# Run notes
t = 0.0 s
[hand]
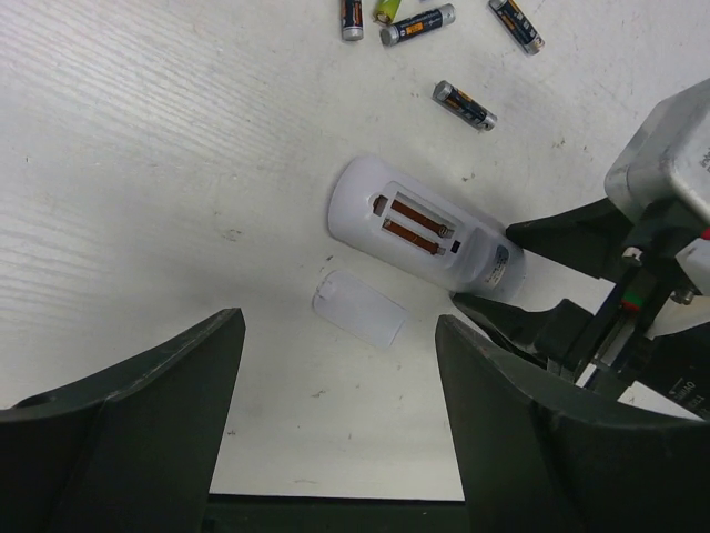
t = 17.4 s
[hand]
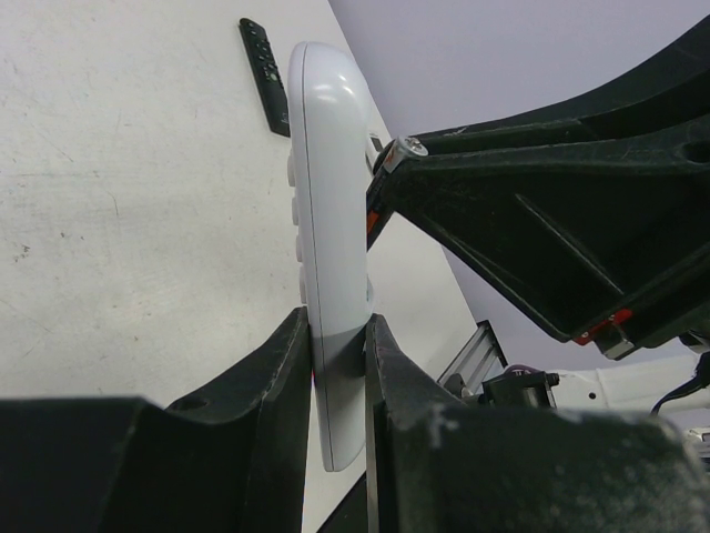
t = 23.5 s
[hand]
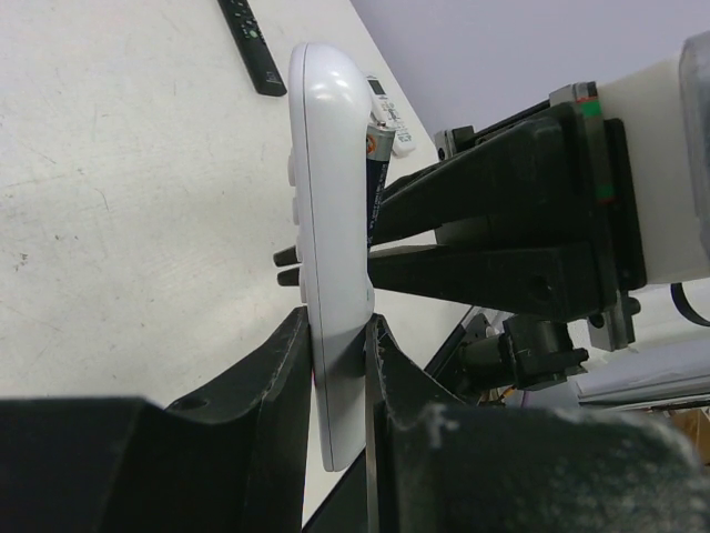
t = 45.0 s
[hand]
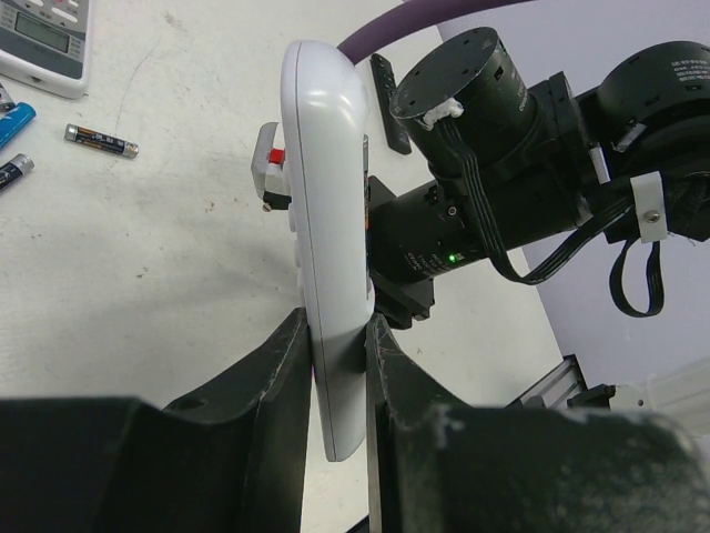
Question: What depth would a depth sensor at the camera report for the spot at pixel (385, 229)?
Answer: 27.0 centimetres

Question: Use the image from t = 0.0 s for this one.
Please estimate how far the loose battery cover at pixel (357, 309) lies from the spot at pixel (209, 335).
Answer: 13.8 centimetres

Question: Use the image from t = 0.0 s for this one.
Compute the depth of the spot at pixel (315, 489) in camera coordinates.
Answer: 26.6 centimetres

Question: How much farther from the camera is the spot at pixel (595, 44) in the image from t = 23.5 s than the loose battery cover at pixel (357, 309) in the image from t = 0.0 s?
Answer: 35.0 centimetres

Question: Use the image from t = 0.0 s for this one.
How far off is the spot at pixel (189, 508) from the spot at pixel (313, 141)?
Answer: 16.8 centimetres

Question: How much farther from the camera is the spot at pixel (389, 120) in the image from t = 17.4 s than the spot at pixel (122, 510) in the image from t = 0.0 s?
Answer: 73.2 centimetres

